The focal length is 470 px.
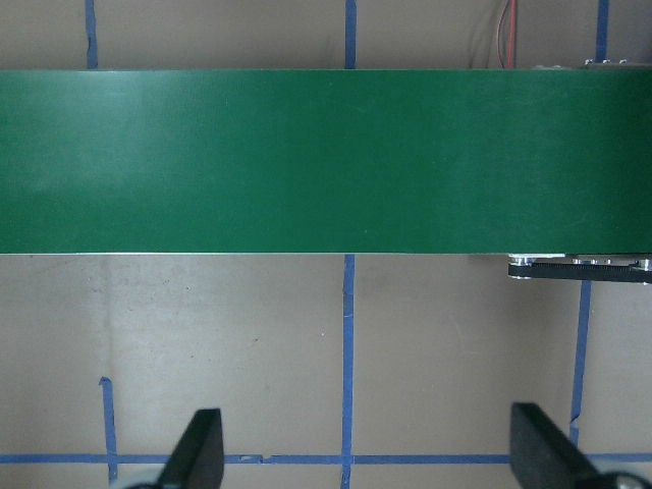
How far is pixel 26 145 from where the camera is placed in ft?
1.25

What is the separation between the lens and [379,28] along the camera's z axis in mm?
441

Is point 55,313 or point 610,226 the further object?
point 55,313

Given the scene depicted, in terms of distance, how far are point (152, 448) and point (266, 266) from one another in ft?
0.75

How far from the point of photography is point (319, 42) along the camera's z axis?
44.2 centimetres

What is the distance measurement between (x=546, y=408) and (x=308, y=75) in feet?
1.33

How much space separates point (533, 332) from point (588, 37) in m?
0.29

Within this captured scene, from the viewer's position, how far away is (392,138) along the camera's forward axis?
38.2 cm

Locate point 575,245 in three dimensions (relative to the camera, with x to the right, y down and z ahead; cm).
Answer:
(20.6, 0.0, 39.5)

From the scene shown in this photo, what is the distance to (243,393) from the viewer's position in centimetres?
48.7

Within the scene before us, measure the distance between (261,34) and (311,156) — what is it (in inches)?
5.74

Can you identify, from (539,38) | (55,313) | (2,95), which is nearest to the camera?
(2,95)

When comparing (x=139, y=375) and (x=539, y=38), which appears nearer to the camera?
(x=539, y=38)

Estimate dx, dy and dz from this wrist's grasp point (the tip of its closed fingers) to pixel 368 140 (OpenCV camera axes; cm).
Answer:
(2.1, -14.2, 22.2)

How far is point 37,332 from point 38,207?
16.0 centimetres

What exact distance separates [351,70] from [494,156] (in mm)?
134

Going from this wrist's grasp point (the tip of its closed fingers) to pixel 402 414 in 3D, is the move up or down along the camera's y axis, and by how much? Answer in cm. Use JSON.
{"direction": "down", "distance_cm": 11.8}

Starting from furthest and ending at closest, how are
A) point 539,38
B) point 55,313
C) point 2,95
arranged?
point 55,313, point 539,38, point 2,95

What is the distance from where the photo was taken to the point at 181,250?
0.39 meters

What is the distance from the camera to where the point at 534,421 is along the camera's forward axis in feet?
0.43

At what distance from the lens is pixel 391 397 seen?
0.49 m

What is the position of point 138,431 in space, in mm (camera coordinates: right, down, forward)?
(-198, 194, 492)

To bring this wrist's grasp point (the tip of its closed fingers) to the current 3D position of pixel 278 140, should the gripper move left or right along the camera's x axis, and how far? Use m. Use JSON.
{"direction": "left", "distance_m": 0.052}

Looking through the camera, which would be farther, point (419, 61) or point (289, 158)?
point (419, 61)

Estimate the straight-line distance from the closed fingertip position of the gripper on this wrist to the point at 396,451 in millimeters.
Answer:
377

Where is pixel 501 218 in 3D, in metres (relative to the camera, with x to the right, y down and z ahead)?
(0.143, -0.021, 0.391)

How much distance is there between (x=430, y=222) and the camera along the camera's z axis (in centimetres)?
39.0
